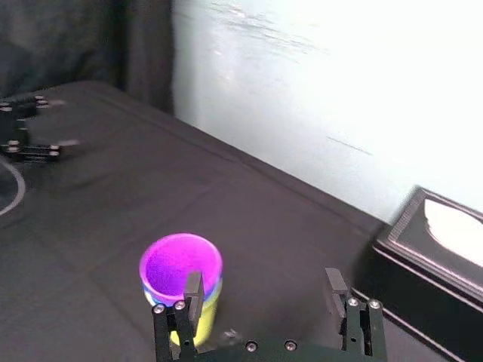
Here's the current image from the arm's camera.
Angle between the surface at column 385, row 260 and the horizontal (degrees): 90
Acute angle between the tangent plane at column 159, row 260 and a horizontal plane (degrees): 80
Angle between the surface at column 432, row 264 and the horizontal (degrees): 2
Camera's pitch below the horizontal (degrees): 38
